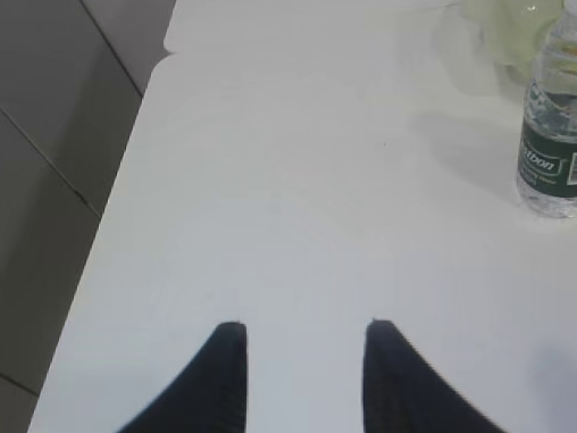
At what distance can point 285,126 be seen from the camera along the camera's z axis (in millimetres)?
537

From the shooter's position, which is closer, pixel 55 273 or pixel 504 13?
pixel 504 13

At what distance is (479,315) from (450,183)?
0.12m

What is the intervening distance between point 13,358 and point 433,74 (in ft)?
2.66

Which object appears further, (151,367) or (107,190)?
(107,190)

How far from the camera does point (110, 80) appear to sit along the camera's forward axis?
55.61 inches

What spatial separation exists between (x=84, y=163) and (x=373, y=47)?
860 millimetres

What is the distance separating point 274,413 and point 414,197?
7.82 inches

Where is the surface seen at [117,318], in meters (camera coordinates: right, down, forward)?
(-0.137, 0.082, 0.452)

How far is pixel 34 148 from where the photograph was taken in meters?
1.08

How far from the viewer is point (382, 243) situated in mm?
430

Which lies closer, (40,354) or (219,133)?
(219,133)

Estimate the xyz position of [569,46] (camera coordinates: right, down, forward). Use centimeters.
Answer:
(15.4, -9.4, 30.8)

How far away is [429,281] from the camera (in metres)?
0.40

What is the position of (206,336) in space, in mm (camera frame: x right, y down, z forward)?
(-62, 90, 421)

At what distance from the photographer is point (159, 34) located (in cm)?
138.5

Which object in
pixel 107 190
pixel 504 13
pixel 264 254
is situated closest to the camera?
pixel 264 254

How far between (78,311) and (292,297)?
7.20 inches

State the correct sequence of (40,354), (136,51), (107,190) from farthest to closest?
(136,51), (107,190), (40,354)

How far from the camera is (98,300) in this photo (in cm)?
46.8

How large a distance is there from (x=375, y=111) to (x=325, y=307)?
0.670 ft

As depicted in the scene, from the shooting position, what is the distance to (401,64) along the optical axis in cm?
55.0

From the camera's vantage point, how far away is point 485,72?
0.51 meters
